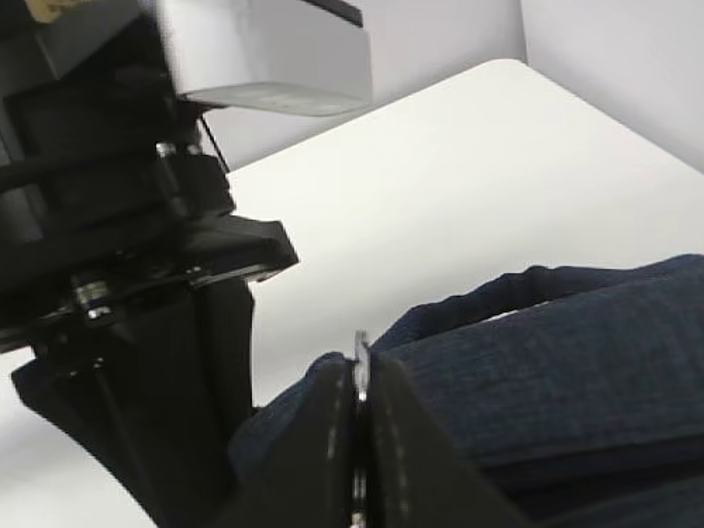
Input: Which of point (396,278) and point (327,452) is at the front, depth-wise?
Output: Point (327,452) is closest.
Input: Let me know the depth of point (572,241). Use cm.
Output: Approximately 51 cm.
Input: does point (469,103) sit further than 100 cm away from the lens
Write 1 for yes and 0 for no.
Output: 0
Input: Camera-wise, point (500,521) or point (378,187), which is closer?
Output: Point (500,521) is closer to the camera.
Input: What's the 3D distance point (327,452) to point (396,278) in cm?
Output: I'd say 45 cm.
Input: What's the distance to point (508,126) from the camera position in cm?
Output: Looks like 65 cm.
